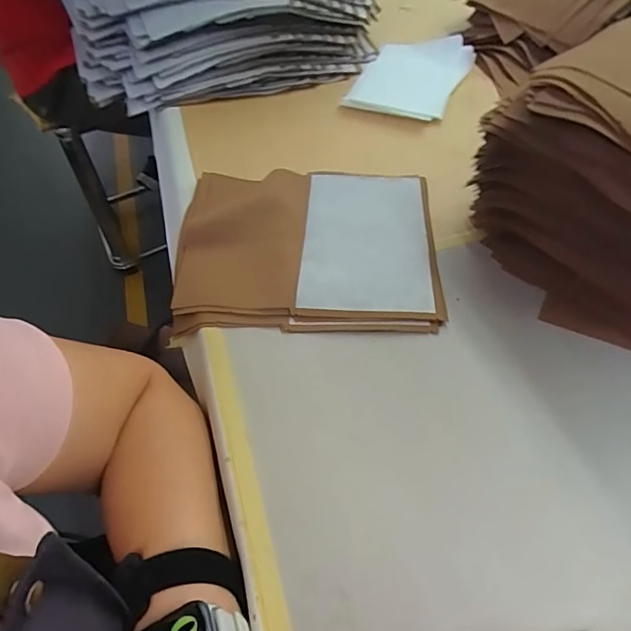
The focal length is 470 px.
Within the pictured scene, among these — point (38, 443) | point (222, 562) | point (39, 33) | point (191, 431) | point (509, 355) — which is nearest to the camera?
point (38, 443)

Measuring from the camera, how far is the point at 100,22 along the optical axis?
0.588 meters

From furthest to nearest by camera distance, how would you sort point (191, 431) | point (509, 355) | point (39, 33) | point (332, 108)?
point (39, 33), point (332, 108), point (509, 355), point (191, 431)

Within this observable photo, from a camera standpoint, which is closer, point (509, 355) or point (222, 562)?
point (222, 562)

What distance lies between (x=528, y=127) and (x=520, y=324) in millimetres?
145

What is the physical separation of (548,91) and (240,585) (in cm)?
35.9

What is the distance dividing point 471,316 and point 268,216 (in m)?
0.199

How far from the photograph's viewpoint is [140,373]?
13.56 inches

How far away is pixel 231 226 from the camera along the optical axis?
17.19 inches

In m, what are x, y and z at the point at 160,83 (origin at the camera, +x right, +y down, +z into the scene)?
(-0.197, -0.295, 0.603)

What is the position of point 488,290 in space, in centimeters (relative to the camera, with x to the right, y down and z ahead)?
(14.5, -2.1, 39.5)

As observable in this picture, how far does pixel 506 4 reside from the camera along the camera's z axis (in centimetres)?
65.2

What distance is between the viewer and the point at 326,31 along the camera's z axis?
0.645m

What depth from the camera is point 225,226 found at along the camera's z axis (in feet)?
1.437

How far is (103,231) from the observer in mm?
1518

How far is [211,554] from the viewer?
0.274 metres

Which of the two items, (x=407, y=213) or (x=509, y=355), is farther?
(x=407, y=213)

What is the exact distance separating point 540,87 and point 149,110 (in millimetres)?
497

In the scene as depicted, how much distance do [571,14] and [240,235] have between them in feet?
1.580

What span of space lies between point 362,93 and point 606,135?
46.0cm

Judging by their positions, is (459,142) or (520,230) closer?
(520,230)

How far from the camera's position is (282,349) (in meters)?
0.378

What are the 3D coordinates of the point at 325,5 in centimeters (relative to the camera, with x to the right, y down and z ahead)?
(1.3, -41.3, 63.1)
